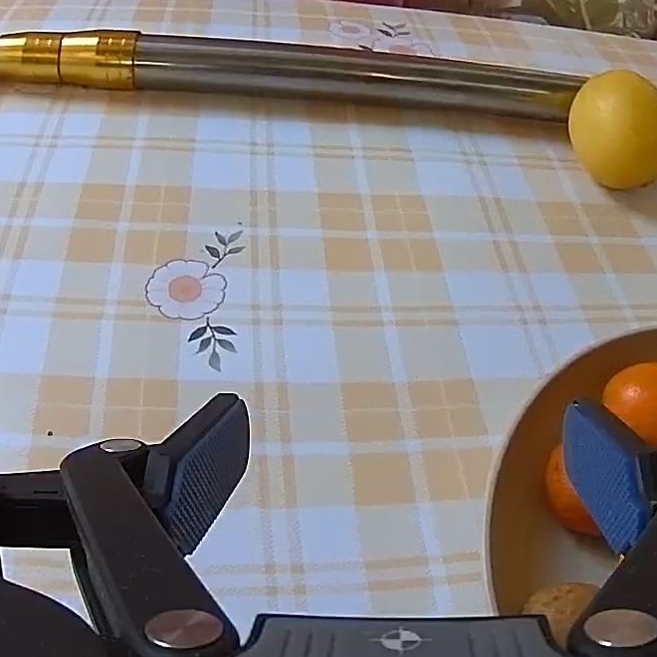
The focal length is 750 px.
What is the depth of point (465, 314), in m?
0.296
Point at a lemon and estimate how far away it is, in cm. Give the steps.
Location: (623, 130)
Endpoints: (604, 72), (642, 187)
Apparent size = sqrt((642 - 604)**2 + (187 - 72)**2) = 121 px
True size ~ 6.1 cm
Distance from the camera = focal length * true size / apparent size = 750 * 6.1 / 121 = 37.8 cm
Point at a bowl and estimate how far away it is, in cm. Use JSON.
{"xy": [517, 487], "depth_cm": 21.3}
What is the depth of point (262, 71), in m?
0.370
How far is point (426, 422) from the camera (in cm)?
25.4
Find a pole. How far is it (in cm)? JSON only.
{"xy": [318, 64], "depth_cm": 37.5}
